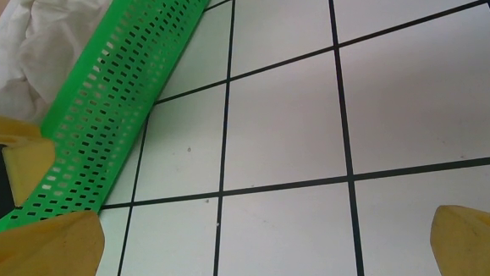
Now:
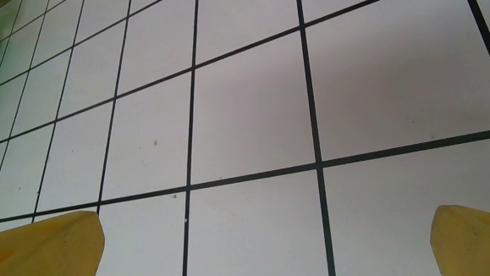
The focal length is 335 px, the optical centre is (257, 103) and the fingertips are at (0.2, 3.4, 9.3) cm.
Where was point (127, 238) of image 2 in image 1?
[159, 239]
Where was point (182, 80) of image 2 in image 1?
[216, 92]
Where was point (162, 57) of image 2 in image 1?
[198, 68]
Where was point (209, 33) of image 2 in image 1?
[244, 47]
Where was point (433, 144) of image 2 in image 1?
[463, 163]
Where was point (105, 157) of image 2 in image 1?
[139, 159]
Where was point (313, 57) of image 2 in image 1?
[346, 77]
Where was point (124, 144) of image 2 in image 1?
[159, 149]
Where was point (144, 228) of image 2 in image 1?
[176, 230]
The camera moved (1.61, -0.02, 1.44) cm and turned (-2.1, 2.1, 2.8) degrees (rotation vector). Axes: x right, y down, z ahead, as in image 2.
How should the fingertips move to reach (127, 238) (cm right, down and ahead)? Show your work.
In image 1: (159, 239)
Lens distortion: small
Corrected for the turn = (159, 239) rotated by (2.1, -2.1, -2.8) degrees = (154, 231)
Disparity in x = 154 - 127 = 27 px
Pixels from centre = 154 - 257 = -103 px
Depth = (focal length × move right - pixels from centre × move ahead) / disparity = (335 × 1.61 - (-103) × 1.44) / 27 = (539.35 - (-148.32)) / 27 = 687.67 / 27 = 25.5 cm
Right of the camera ≈ -10.0 cm
Down from the camera ≈ 10.3 cm
Offset = (right, down, depth) - fingertips = (-10.0, 10.3, 25.5) - (0.2, 3.4, 9.3) = (-10.2, 6.9, 16.2) cm
Is that point where the fingertips would close? no
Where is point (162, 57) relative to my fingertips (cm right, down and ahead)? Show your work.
In image 1: (198, 68)
Lens distortion: small
Corrected for the turn = (198, 68) rotated by (2.1, -2.1, -2.8) degrees = (183, 59)
Disparity in x = 183 - 162 = 21 px
Pixels from centre = 183 - 257 = -74 px
Depth = (focal length × move right - pixels from centre × move ahead) / disparity = (335 × 1.61 - (-74) × 1.44) / 21 = (539.35 - (-106.56)) / 21 = 645.91 / 21 = 30.8 cm
Right of the camera = (x - centre x) × depth / focal length = (162 - 257) × 30.8 / 335 = -8.7 cm
Down from the camera = (y - centre y) × depth / focal length = (57 - 103) × 30.8 / 335 = -4.2 cm
Offset = (right, down, depth) - fingertips = (-8.7, -4.2, 30.8) - (0.2, 3.4, 9.3) = (-8.9, -7.6, 21.5) cm
Is that point where the fingertips would close? no
